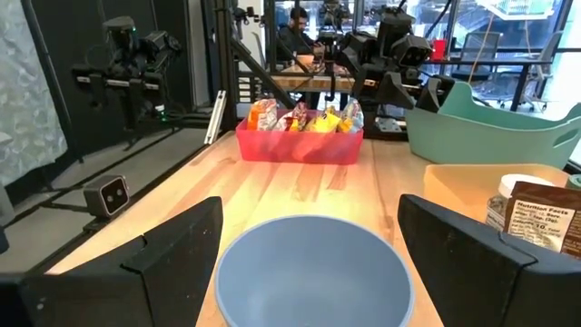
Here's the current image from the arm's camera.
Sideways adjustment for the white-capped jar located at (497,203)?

right by 19.6 centimeters

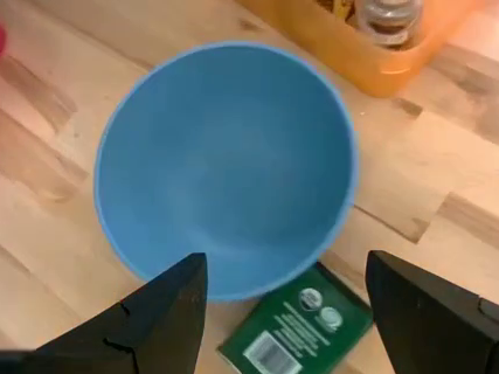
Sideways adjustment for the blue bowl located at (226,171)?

left by 3.5 centimeters

